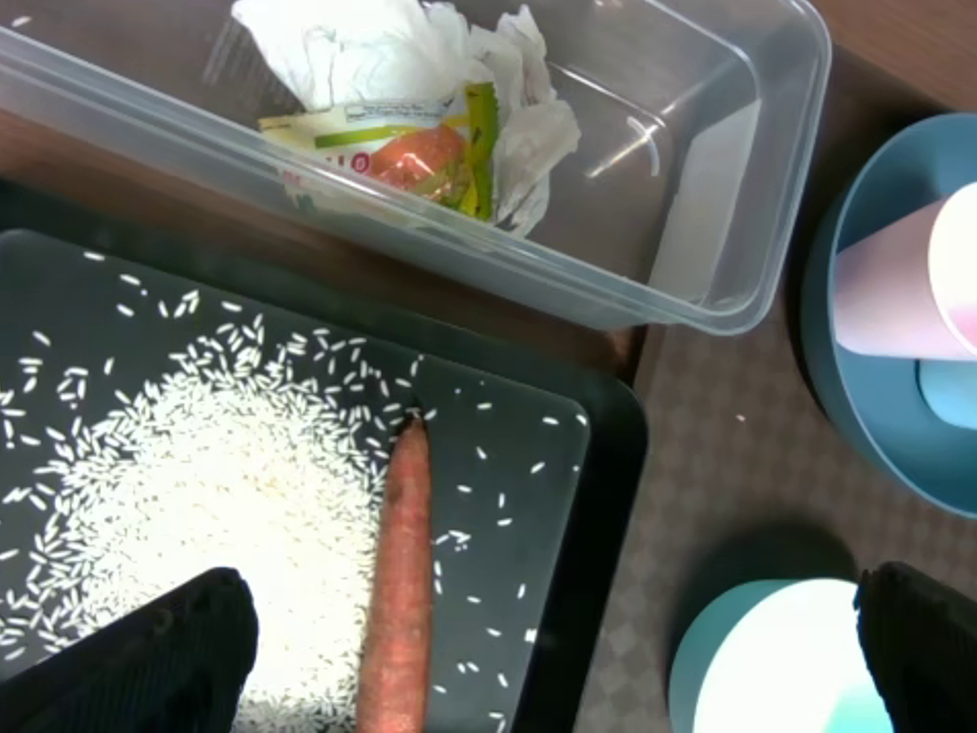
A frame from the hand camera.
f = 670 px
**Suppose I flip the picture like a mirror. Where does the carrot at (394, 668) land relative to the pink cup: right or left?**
right

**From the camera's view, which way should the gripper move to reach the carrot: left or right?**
left

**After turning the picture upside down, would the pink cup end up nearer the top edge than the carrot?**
no

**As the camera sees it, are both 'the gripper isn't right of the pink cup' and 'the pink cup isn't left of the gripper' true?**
yes

